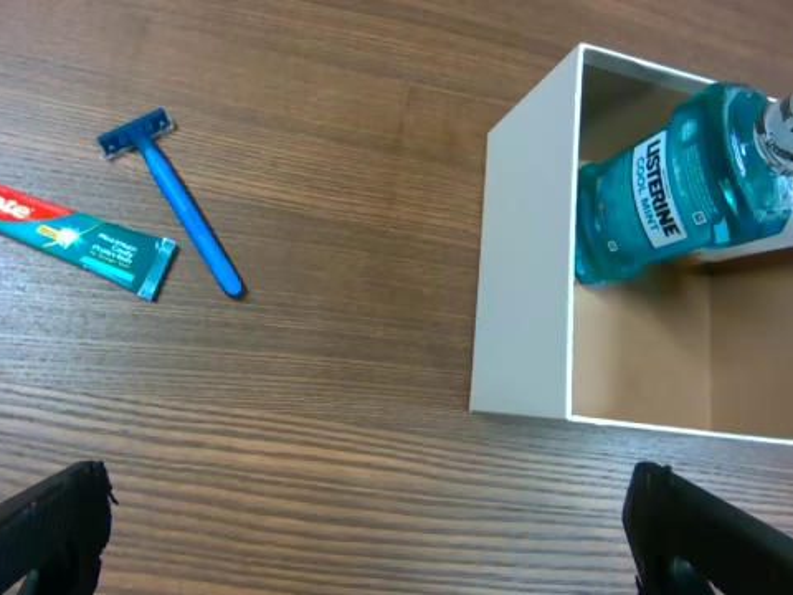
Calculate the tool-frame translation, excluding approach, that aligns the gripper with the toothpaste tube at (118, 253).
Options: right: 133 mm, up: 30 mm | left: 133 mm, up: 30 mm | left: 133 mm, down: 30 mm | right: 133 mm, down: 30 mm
left: 133 mm, down: 30 mm
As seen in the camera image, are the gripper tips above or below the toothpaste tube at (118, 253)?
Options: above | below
below
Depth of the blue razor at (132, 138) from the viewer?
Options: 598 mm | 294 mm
294 mm
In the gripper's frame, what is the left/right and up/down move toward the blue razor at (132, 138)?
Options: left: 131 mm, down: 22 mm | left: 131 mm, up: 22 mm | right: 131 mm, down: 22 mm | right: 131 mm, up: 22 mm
left: 131 mm, up: 22 mm
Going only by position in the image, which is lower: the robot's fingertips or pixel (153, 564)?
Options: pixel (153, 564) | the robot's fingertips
pixel (153, 564)
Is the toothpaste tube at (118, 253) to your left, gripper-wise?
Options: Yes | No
Yes
